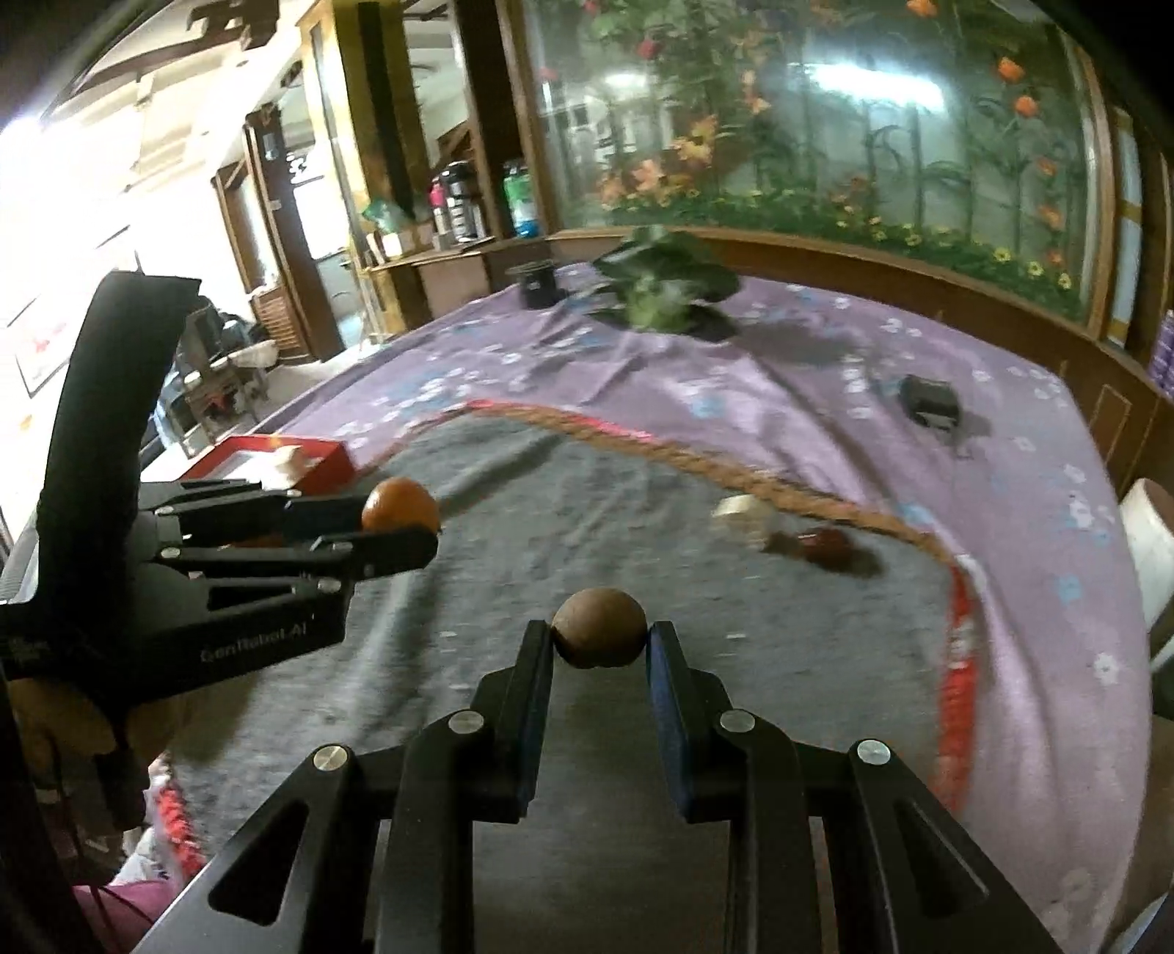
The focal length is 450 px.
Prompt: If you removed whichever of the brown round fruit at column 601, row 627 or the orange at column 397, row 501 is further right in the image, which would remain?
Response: the orange

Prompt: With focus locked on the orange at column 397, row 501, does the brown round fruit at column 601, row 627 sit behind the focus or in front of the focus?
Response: in front of the focus

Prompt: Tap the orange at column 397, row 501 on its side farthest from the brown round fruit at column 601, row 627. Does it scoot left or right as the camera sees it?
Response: right

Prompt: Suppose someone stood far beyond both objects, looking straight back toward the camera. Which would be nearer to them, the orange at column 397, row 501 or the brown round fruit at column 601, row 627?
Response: the orange

